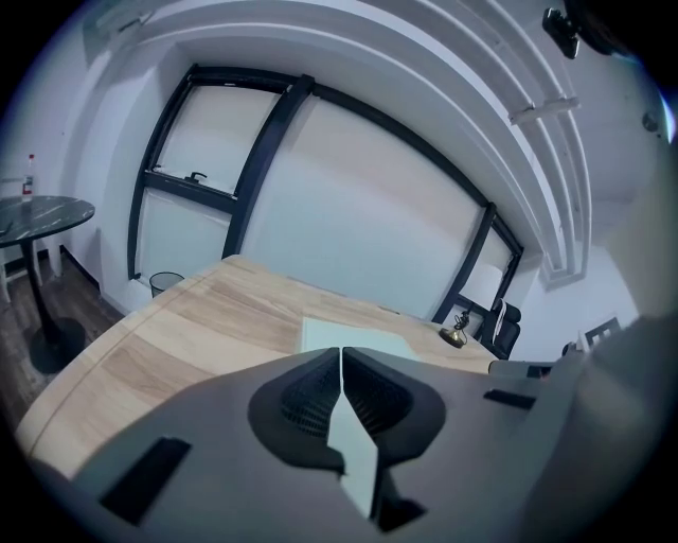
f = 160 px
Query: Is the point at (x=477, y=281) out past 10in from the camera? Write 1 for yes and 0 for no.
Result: 1
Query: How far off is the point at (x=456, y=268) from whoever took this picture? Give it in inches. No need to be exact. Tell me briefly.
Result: The point at (x=456, y=268) sits 43in from the camera.
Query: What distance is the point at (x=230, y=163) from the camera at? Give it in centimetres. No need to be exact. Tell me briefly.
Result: Looking through the camera, the point at (x=230, y=163) is about 69cm away.
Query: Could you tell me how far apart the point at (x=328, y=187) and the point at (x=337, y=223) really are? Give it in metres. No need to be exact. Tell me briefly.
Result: From the point at (x=328, y=187) to the point at (x=337, y=223) it is 0.21m.
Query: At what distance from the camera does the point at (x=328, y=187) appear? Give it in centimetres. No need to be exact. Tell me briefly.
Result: The point at (x=328, y=187) is at a depth of 82cm.
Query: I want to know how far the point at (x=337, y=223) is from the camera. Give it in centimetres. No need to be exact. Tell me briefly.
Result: Along the camera's viewing axis, the point at (x=337, y=223) is 89cm out.
